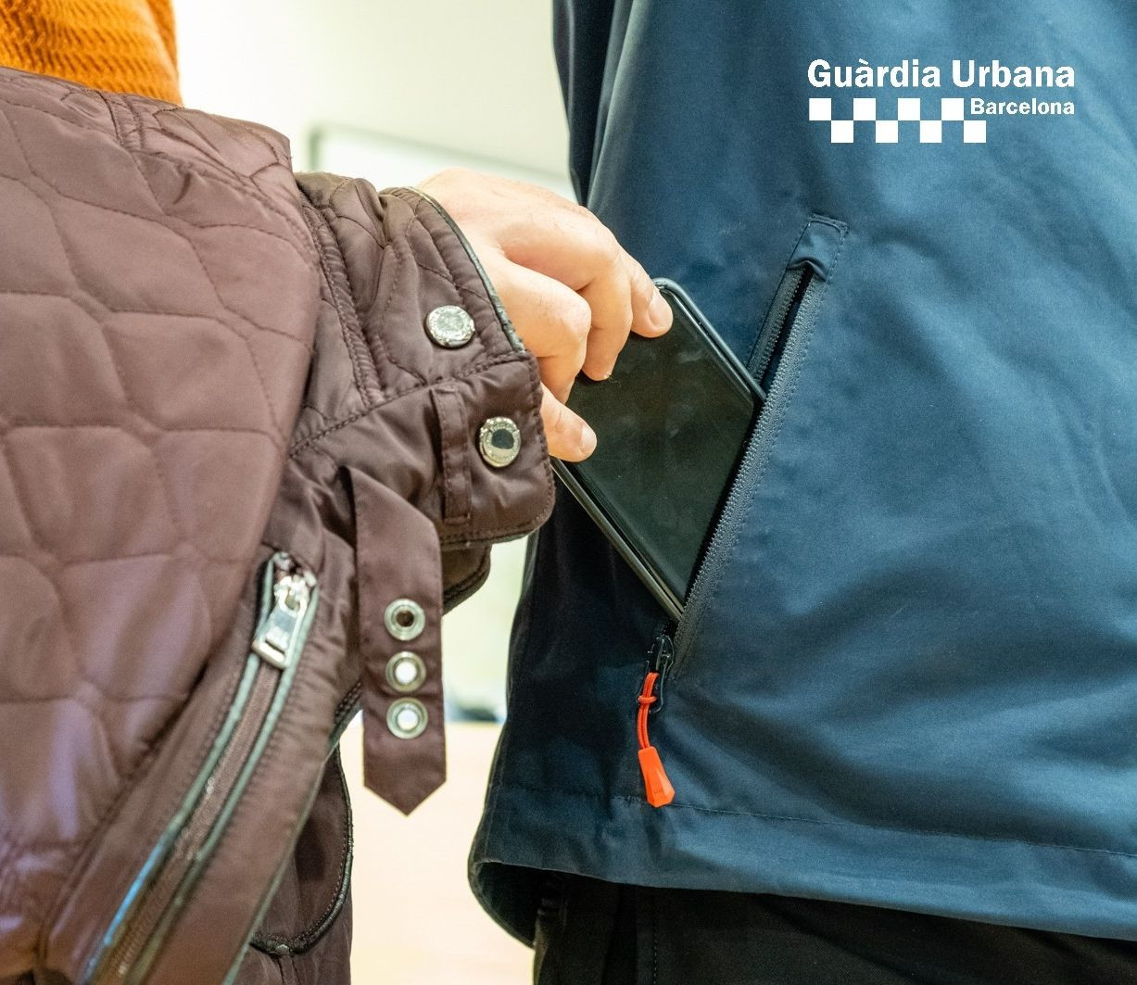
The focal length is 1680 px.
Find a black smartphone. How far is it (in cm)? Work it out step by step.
Position in the image: (663, 446)
Opposite edges: (645, 583), (684, 291)
Size in the image = sqrt((684 - 645)^2 + (583 - 291)^2) = 295 px
Actual size ≈ 11.0 cm
Distance = focal length * actual size / size in the image = 1680 * 11.0 / 295 = 62.6 cm
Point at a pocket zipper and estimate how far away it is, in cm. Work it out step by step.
Position in the image: (772, 381)
Opposite edges: (645, 795), (804, 268)
Size in the image = sqrt((804 - 645)^2 + (795 - 268)^2) = 550 px
Actual size ≈ 20.5 cm
Distance = focal length * actual size / size in the image = 1680 * 20.5 / 550 = 62.6 cm
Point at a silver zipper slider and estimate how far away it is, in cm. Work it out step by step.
Position in the image: (284, 612)
Opposite edges: (271, 664), (294, 561)
Size in the image = sqrt((294 - 271)^2 + (664 - 561)^2) = 106 px
Actual size ≈ 3.0 cm
Distance = focal length * actual size / size in the image = 1680 * 3.0 / 106 = 47.5 cm
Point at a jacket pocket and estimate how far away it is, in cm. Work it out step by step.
Position in the image: (766, 426)
Opposite edges: (677, 673), (827, 219)
Size in the image = sqrt((827 - 677)^2 + (673 - 219)^2) = 478 px
Actual size ≈ 17.8 cm
Distance = focal length * actual size / size in the image = 1680 * 17.8 / 478 = 62.6 cm
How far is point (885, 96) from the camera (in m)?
0.64
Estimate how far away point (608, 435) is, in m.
0.63
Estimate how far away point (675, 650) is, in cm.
62.2
